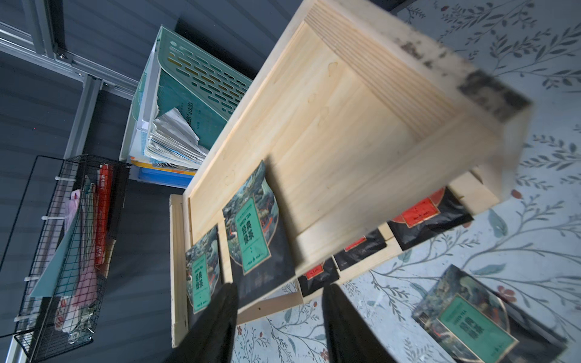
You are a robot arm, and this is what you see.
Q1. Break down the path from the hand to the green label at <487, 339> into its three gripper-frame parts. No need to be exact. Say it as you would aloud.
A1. Right by twenty-one centimetres, then down by fourteen centimetres, then forward by five centimetres

